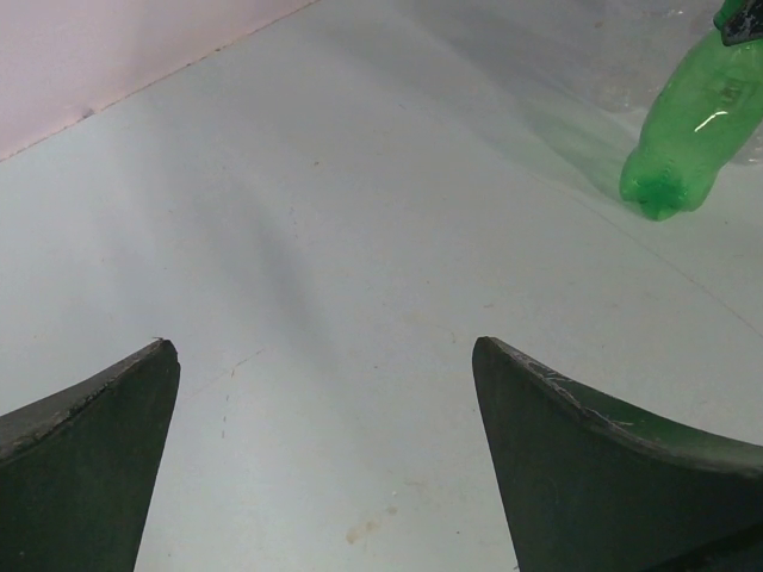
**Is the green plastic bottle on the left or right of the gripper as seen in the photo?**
right

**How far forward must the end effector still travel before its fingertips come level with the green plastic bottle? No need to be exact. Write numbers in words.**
one hundred eighty-seven millimetres

